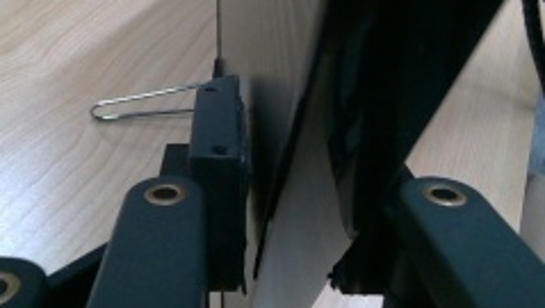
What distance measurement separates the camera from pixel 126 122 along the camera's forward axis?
271mm

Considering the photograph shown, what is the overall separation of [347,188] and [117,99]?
0.749 ft

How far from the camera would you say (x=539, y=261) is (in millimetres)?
66

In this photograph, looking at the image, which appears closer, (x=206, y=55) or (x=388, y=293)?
(x=388, y=293)

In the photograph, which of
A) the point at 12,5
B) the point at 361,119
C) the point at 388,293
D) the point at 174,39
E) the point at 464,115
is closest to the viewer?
the point at 361,119

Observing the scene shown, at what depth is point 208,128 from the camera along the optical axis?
8.9 cm

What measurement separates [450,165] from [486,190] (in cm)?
3.1

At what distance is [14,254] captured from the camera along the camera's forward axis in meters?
0.215

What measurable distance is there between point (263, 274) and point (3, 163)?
188 millimetres

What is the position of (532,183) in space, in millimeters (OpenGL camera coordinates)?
(204, -22, -415)

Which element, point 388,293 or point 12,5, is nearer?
point 388,293

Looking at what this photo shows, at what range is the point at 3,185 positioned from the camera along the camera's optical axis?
225mm

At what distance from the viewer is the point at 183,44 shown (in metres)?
0.317

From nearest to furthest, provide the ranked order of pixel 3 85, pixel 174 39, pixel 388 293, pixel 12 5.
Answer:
1. pixel 388 293
2. pixel 3 85
3. pixel 12 5
4. pixel 174 39

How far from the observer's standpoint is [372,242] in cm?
8.3

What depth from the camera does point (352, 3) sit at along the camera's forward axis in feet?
0.161

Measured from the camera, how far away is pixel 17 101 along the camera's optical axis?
24.8 cm

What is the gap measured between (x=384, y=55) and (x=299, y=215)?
33 mm

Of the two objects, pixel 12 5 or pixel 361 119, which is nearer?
pixel 361 119

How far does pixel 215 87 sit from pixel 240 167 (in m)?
0.030

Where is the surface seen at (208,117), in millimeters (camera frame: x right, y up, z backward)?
(-12, 7, -93)

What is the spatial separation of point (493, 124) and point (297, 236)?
0.375 m

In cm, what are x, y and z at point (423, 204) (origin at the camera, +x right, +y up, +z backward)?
(2.2, -0.7, -7.6)
